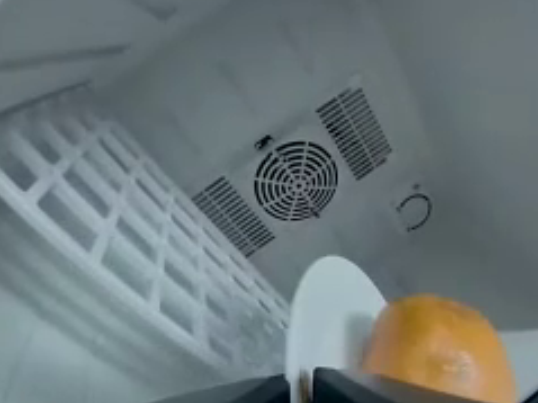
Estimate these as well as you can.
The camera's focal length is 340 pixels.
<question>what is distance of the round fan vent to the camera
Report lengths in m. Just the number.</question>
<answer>0.301</answer>
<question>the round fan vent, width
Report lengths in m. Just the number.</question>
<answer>0.075</answer>
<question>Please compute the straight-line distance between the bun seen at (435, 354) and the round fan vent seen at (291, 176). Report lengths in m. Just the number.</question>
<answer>0.206</answer>
